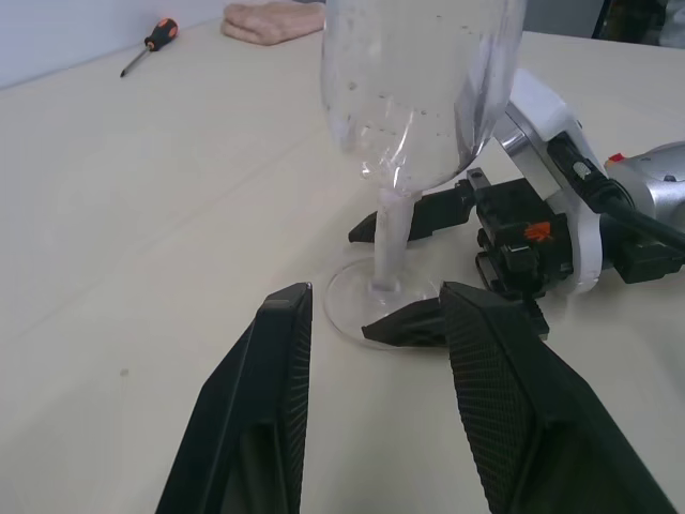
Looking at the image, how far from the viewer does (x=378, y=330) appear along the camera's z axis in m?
0.22

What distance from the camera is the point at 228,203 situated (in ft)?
1.05

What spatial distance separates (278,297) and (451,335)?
0.135 feet

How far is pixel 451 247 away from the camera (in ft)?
0.90

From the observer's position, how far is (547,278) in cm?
20.7

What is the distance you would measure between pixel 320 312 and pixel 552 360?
0.18m

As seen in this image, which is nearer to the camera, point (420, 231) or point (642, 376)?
point (642, 376)

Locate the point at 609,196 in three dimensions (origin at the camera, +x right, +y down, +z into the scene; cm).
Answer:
(10.3, -2.4, 16.0)

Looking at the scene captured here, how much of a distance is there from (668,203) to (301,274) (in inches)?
7.63

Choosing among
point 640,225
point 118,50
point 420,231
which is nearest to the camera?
point 640,225

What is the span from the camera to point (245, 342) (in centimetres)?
7.5

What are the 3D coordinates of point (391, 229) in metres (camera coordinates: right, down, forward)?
(0.024, -0.014, 0.203)

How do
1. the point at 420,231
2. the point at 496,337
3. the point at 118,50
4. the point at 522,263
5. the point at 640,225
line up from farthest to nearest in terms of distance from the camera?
the point at 118,50, the point at 420,231, the point at 522,263, the point at 640,225, the point at 496,337

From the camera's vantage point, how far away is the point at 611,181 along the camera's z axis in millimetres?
161

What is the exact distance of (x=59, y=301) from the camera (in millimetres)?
254

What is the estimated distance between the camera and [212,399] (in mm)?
66

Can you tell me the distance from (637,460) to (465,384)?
1.31 inches

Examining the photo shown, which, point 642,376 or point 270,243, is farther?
point 270,243

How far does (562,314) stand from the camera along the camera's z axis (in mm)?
237

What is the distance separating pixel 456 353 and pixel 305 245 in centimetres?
19.9

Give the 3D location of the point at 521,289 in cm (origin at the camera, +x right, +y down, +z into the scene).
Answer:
(9.2, 1.6, 21.4)

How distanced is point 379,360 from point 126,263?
17.9cm
